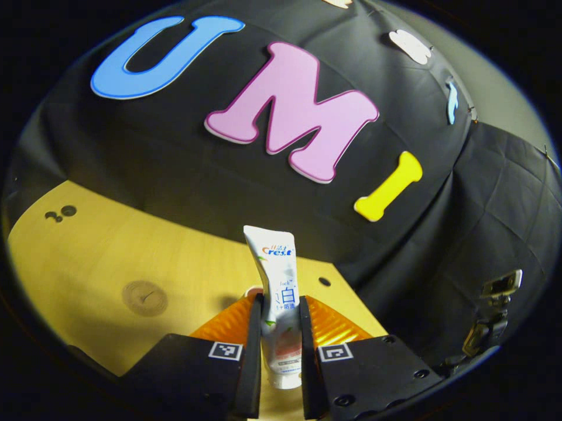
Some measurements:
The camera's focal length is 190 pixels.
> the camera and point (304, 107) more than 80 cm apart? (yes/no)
No.
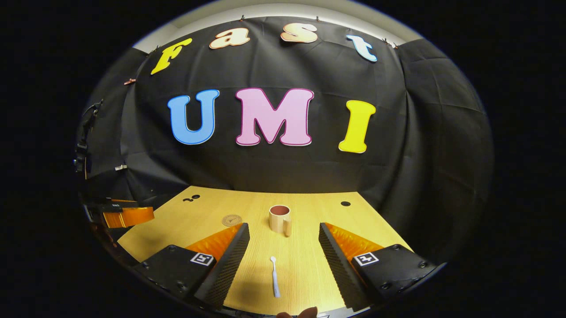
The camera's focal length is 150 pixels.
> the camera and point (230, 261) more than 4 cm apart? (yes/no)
Yes.
